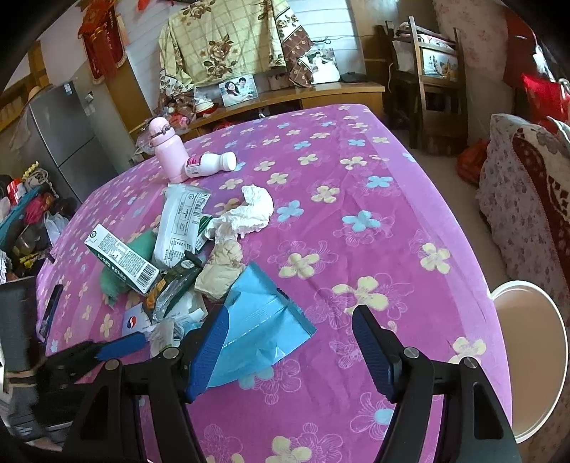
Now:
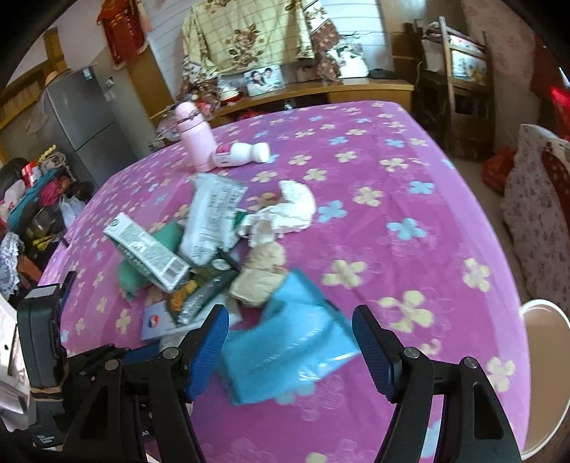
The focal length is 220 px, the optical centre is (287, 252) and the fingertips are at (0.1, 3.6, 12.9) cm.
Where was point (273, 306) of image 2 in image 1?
[231, 297]
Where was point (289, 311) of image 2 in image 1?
[245, 301]
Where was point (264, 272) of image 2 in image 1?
[223, 267]
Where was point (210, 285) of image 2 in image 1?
[179, 284]
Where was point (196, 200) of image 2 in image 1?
[165, 208]
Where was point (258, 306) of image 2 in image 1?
[220, 299]
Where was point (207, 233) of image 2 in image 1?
[176, 237]
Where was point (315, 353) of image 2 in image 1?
[270, 339]
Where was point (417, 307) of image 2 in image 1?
[371, 292]
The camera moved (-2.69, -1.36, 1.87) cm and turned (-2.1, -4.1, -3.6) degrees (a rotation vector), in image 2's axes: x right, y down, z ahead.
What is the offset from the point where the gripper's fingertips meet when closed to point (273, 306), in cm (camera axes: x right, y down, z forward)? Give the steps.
Match in image 1: (231, 297)
Lens distortion: small
With the camera's turn undone = (231, 297) rotated by (2.1, 4.1, 3.6) degrees = (245, 285)
Parallax in x = 245 - 273 = -28 px
Pixels from centre = 245 - 287 = -42 px
Depth = (focal length * move right - pixels from centre * move ahead) / parallax = (220 * (-2.69) - (-42) * 1.87) / (-28) = (-591.8 - (-78.54)) / (-28) = -513.26 / (-28) = 18.3 cm
Right of the camera = (x - centre x) * depth / focal length = (273 - 287) * 18.3 / 220 = -1.2 cm
Down from the camera = (y - centre y) * depth / focal length = (306 - 252) * 18.3 / 220 = 4.5 cm
Offset = (right, down, depth) - fingertips = (-1.2, 4.5, 18.3) - (0.1, 3.6, 12.9) = (-1.3, 0.9, 5.4) cm
Between the fingers? no
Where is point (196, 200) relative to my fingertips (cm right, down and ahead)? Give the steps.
Match in image 1: (165, 208)
Lens distortion: too large to triangulate
Depth ≈ 23.5 cm
Right of the camera ≈ -10.6 cm
Down from the camera ≈ -6.0 cm
Offset = (right, down, depth) - fingertips = (-10.6, -6.0, 23.5) - (0.1, 3.6, 12.9) = (-10.7, -9.6, 10.6) cm
Between the fingers? no
